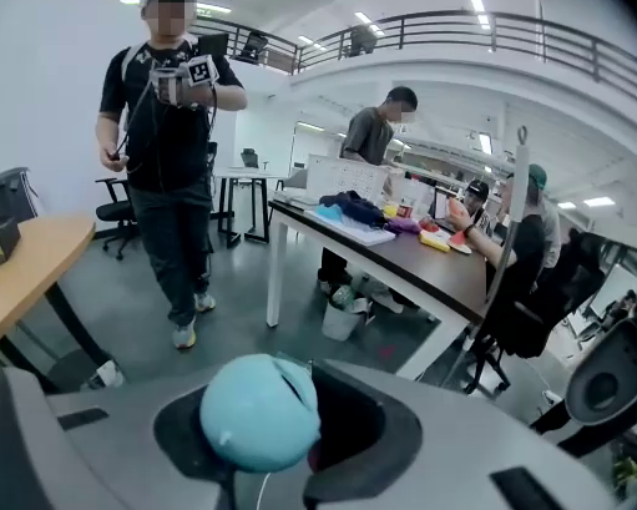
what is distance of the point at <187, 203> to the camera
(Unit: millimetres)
698
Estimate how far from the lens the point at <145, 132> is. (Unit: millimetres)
429
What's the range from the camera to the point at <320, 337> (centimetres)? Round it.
111
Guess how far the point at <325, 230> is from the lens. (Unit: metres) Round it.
0.56
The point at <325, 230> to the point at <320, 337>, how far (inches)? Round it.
31
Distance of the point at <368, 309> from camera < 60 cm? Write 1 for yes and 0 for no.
0
